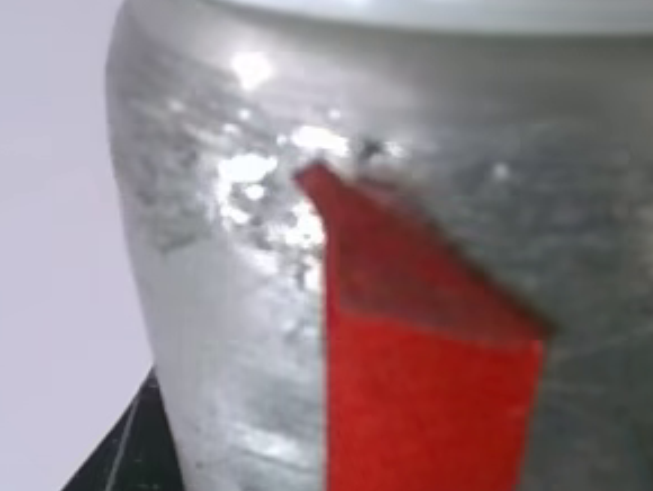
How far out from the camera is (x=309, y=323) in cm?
5.3

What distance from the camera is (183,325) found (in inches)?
2.22

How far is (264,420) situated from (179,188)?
0.60 inches

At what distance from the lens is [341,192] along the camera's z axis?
5.3 cm

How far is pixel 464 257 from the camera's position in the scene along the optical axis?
0.171 feet

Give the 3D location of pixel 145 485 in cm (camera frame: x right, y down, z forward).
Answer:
(-1.4, 1.9, 6.8)

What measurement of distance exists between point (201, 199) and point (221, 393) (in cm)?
1.2

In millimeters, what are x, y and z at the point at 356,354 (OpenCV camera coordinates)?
(2, 7, 52)

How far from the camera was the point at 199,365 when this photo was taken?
0.056 metres

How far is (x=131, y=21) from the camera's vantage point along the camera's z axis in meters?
0.060

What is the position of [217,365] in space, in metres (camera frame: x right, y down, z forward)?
(-0.007, 0.008, 0.055)

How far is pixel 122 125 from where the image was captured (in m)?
0.060

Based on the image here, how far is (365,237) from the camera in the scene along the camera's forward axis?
0.052 metres

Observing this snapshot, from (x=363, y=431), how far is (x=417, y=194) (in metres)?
0.014

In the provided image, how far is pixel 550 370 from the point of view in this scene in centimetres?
5.2
